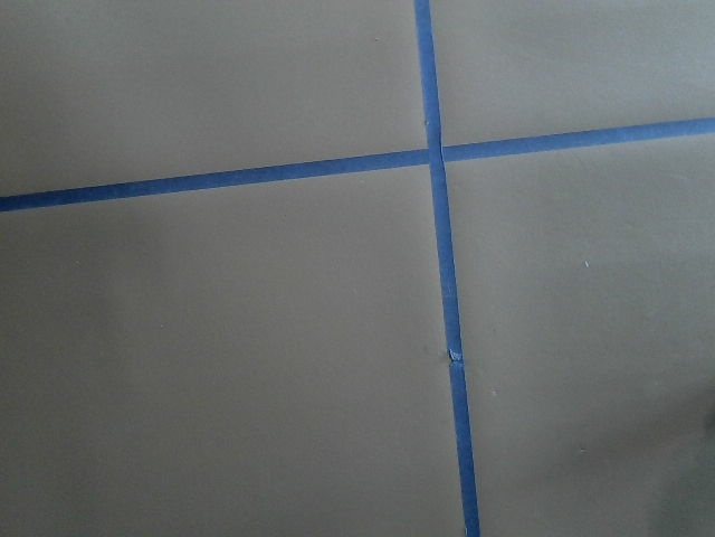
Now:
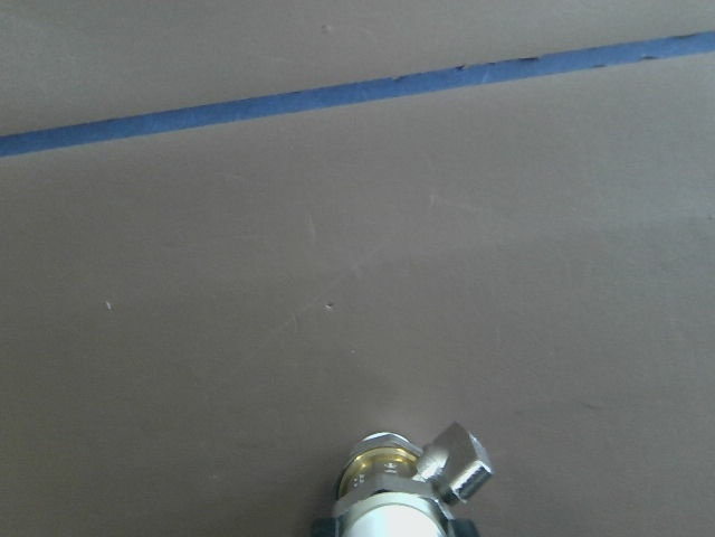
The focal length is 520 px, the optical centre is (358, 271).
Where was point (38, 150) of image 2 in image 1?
[538, 151]
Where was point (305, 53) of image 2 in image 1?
out of view
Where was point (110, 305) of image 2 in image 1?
[587, 264]
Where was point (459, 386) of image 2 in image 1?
out of view
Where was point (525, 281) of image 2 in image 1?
out of view
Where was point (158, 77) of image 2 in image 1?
[627, 100]
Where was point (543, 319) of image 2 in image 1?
out of view
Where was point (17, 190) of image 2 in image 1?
[522, 180]
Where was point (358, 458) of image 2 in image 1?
out of view
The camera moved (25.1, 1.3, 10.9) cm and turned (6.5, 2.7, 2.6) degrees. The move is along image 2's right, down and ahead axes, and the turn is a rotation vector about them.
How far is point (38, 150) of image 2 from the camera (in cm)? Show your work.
Same point in image 1: (538, 151)
Lens distortion: small
With the camera's turn undone = (538, 151) rotated by (-6.5, -2.7, -2.6) degrees = (504, 206)
Disparity in x = 504 − 38 = 466 px
Pixels from centre = 504 − 358 = 146 px
Depth = (focal length × move right − pixels from centre × move ahead) ÷ disparity = (520 × 25.1 − 146 × 10.9) ÷ 466 = (13052 − 1591.4) ÷ 466 = 11460.6 ÷ 466 = 24.6 cm
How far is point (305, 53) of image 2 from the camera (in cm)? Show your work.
Same point in image 1: out of view, so can't triangulate
Depth ≈ 24.8 cm
